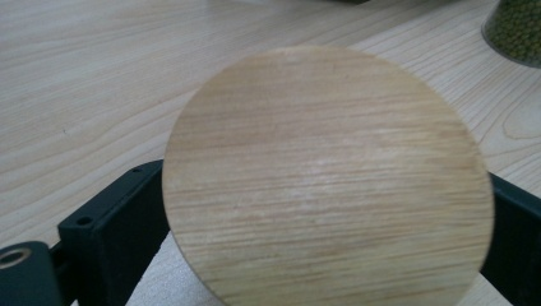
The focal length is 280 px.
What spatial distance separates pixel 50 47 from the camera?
0.636 ft

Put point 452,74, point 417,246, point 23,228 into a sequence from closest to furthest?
point 417,246 < point 23,228 < point 452,74

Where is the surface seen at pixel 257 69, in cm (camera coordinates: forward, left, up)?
(6.4, 0.3, 1.9)

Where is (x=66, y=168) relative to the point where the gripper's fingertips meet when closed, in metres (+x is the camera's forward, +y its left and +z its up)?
(0.030, 0.116, -0.001)

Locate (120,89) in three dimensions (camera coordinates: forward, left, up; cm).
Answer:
(17.3, 9.4, 4.0)

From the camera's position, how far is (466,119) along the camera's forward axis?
16.4 centimetres

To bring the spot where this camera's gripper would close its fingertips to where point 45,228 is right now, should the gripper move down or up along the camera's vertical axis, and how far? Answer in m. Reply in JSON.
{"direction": "down", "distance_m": 0.027}

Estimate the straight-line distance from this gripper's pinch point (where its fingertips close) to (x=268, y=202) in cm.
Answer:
6.7

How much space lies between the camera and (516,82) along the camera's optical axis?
182mm

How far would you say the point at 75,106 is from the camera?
166mm

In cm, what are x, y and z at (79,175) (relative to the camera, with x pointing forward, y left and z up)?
(14.2, 9.8, -1.1)

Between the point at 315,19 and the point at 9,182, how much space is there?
218mm

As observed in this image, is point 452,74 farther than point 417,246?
Yes

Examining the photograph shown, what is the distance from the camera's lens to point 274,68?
0.06 meters

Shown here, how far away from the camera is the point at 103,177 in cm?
14.1

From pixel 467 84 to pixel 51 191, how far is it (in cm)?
25.0

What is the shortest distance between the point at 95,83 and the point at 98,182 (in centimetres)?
7.4

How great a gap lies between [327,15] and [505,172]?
16.0 centimetres

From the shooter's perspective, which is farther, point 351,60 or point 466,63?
point 466,63

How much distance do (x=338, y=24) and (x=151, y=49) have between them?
0.458 ft

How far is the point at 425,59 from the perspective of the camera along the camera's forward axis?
7.59 inches

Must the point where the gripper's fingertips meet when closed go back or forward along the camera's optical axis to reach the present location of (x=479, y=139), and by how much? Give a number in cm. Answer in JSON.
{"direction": "forward", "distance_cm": 4.3}

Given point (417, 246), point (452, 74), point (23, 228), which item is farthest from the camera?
point (452, 74)

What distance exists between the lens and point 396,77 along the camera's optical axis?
0.06m

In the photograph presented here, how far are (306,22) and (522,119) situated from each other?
15.5cm

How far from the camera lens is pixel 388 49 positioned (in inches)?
7.79

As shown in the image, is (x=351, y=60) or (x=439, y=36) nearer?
(x=351, y=60)
